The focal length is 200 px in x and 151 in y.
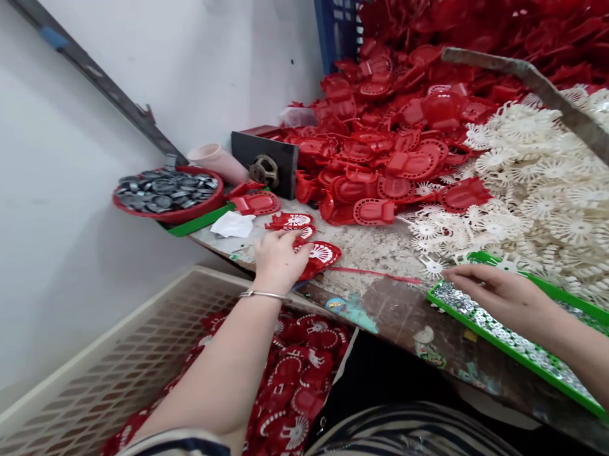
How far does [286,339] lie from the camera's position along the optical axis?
0.78 meters

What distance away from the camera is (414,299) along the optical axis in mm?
290

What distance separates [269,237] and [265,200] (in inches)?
9.19

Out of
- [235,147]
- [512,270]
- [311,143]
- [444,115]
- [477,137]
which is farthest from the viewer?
[235,147]

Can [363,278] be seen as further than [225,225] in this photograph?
No

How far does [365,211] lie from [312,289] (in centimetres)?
22.7

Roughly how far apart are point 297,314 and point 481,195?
3.132 ft

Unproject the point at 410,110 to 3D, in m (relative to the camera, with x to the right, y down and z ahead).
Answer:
(0.245, -0.371, 0.429)

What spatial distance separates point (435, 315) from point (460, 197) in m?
0.29

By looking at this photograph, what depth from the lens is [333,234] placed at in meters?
0.45

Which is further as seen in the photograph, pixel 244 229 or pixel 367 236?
pixel 244 229

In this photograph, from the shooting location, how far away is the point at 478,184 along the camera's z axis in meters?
0.32

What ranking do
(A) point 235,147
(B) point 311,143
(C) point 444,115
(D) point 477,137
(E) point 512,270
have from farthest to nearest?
(A) point 235,147 → (B) point 311,143 → (C) point 444,115 → (D) point 477,137 → (E) point 512,270

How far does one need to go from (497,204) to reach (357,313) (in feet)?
1.24

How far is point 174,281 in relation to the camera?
33.30 inches

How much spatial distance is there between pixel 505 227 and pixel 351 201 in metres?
0.32

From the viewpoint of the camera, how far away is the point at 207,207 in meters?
0.52

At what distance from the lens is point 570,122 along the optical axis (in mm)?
225

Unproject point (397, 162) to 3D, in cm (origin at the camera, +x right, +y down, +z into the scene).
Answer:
(18.6, -17.7, 37.7)

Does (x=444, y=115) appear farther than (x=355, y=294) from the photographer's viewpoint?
Yes

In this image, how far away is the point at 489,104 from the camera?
1.107 feet

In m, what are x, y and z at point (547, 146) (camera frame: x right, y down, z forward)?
(0.384, -0.178, 0.226)

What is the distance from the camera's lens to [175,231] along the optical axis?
1.777 ft
